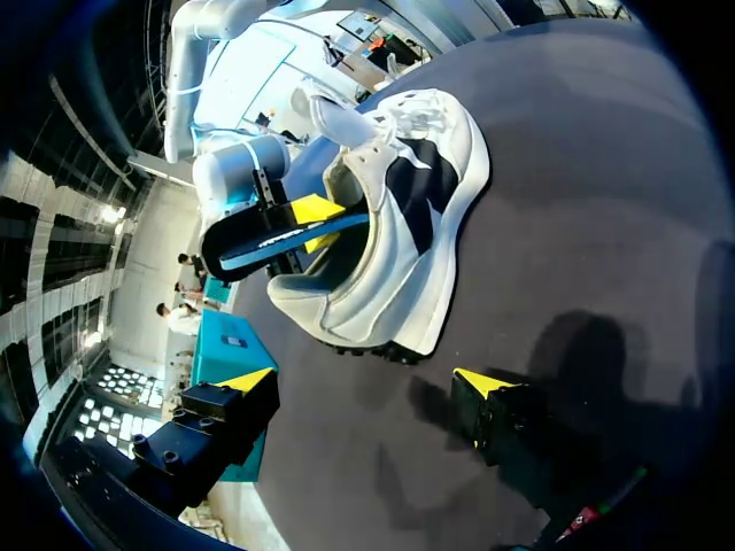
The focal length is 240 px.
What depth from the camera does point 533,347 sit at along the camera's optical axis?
0.123 m

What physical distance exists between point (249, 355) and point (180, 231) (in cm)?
669.2

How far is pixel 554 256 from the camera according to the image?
0.415 feet

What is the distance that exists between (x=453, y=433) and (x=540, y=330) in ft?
0.308

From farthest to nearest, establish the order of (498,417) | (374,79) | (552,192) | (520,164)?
(374,79) → (520,164) → (552,192) → (498,417)

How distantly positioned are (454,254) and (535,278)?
0.222 ft

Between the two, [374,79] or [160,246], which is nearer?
[374,79]

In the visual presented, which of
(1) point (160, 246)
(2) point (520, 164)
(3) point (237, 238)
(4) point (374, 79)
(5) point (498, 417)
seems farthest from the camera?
(1) point (160, 246)

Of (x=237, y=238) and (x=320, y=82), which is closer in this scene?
(x=237, y=238)

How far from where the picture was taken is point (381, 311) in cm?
15.2

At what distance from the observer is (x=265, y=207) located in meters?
0.225

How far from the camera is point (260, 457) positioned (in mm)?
354

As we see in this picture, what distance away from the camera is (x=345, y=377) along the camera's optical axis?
24.9cm

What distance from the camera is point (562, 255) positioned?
0.122m

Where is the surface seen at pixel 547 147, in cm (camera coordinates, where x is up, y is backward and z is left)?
(11.4, -13.9, -15.5)

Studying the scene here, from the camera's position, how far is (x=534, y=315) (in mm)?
128

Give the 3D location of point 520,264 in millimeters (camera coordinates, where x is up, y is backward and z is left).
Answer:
(12, -146, -109)

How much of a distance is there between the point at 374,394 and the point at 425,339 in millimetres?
83

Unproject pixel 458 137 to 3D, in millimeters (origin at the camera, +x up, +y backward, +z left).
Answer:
(121, -168, -79)

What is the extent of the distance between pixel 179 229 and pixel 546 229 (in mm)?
7082

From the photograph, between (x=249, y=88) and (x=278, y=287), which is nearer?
(x=278, y=287)

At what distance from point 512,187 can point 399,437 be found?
0.229m

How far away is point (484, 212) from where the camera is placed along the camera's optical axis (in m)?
0.180
